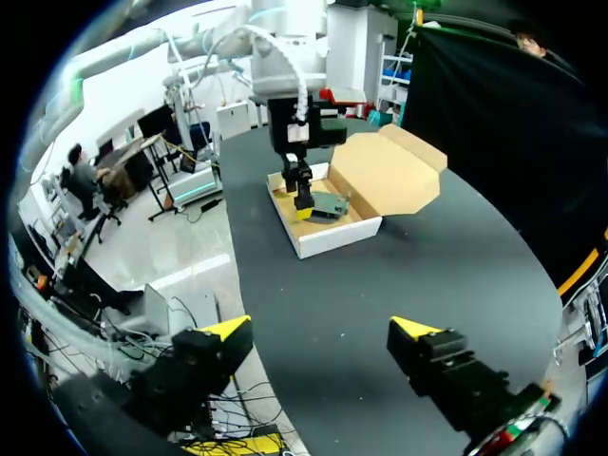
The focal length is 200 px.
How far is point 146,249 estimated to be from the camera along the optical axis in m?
1.25

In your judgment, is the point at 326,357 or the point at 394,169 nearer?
the point at 326,357

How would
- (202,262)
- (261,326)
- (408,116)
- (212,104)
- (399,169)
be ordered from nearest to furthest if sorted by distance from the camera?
(261,326)
(399,169)
(408,116)
(202,262)
(212,104)

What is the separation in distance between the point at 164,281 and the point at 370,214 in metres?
1.41

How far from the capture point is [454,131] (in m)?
0.73

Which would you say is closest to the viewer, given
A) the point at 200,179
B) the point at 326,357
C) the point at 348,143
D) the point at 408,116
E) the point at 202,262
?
the point at 326,357

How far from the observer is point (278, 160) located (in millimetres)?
523

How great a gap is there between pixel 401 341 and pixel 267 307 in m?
0.20

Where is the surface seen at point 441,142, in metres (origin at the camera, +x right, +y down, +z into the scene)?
(0.687, -0.557, 0.845)

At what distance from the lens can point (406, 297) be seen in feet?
0.85

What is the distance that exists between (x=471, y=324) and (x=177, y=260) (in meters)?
1.59

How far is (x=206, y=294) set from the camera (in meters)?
0.95

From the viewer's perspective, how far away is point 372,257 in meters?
0.30

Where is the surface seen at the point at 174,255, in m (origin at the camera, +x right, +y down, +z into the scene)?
(-1.082, 0.089, 1.222)

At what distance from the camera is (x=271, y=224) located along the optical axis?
35.1 cm

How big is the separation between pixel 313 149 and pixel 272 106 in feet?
1.26

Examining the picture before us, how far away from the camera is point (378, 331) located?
229 mm

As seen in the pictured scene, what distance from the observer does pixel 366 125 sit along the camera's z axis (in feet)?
2.62

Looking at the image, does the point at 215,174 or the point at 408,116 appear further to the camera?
the point at 215,174

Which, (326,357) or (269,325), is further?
(269,325)

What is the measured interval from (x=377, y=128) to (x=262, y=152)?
55.4 centimetres

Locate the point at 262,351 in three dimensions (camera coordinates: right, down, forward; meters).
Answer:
(-0.067, 0.132, 0.212)

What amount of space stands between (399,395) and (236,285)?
109.0 centimetres
